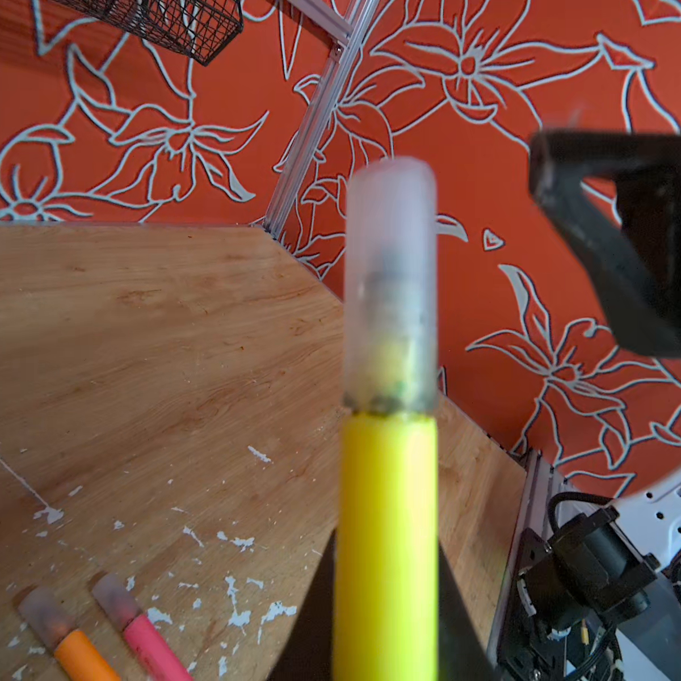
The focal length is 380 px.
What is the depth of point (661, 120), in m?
0.559
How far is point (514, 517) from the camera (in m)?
0.554
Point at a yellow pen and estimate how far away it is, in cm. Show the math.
Location: (386, 542)
Edge pixels: (348, 419), (434, 419)
Size in the image = 434 - 348 = 86 px
Physical size ≈ 1.2 cm
Depth = focal length · physical size / size in the image = 380 · 1.2 / 86 = 5.3 cm
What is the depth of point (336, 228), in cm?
84.9
